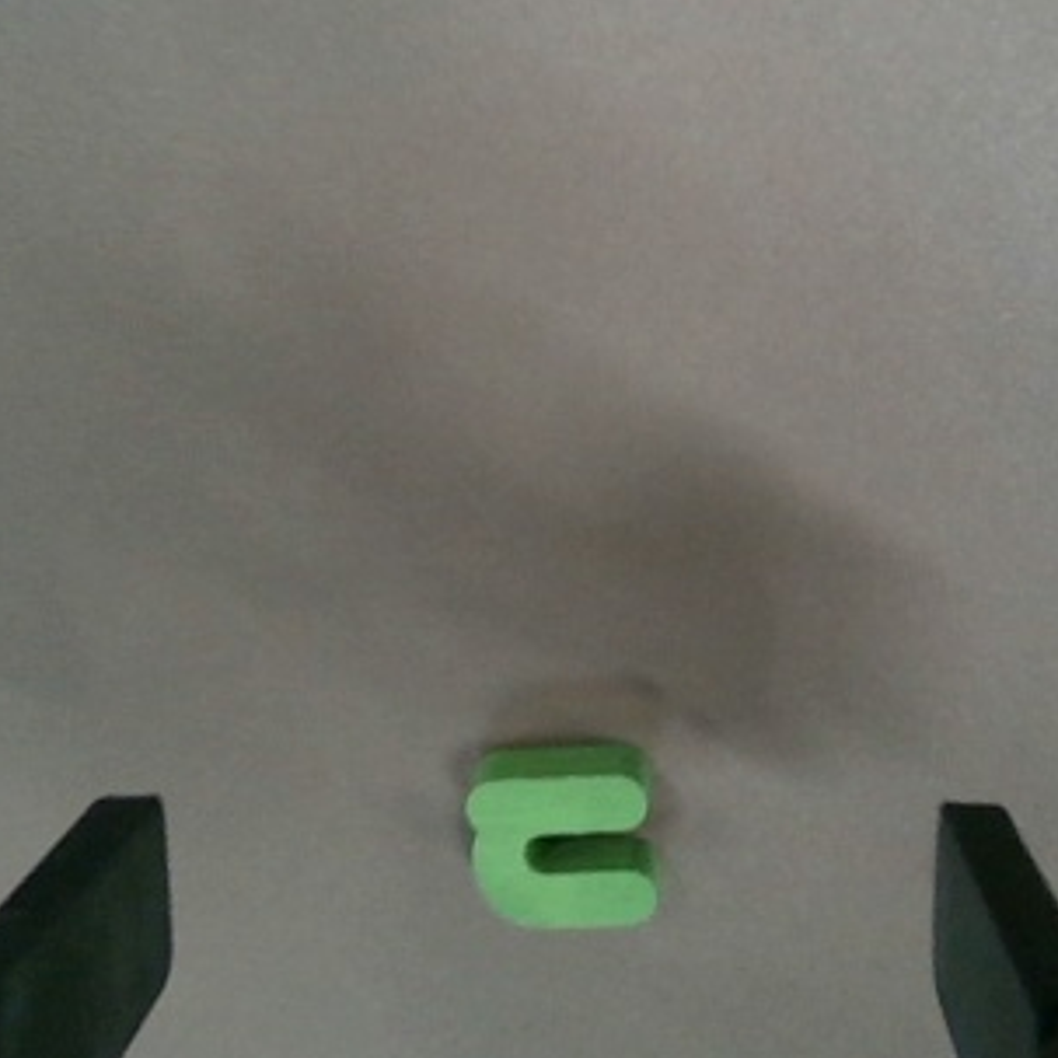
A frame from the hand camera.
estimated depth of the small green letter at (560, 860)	18.3 cm
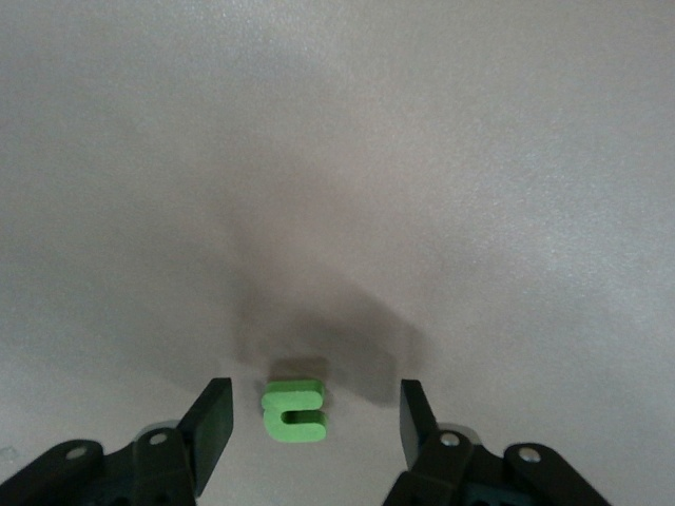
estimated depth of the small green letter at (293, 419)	16.2 cm
